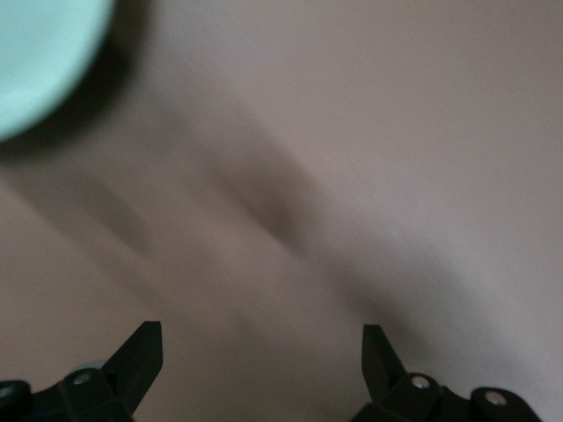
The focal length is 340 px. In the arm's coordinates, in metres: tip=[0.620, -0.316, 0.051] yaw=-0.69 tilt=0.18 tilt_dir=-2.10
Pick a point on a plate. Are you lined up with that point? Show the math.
Plate: at (40, 53)
Where the gripper would land: (265, 291)
Offset right in the image ≈ -0.103 m
Offset up in the image ≈ 0.139 m
Image right, in the arm's axes = (cos(yaw), sin(yaw)) = (cos(-0.69), sin(-0.69)) = (0.771, -0.637)
Image up, in the arm's axes = (-sin(yaw), cos(yaw)) = (0.637, 0.771)
Move = offset right · image right + offset up · image up = -0.103 · (0.771, -0.637) + 0.139 · (0.637, 0.771) = (0.009, 0.173) m
Target = tip + move = (0.620, -0.316) + (0.009, 0.173) = (0.629, -0.143) m
Length of the move = √(0.009² + 0.173²) = 0.173 m
Lined up (within 0.02 m)? 0.173 ≥ 0.02, so no
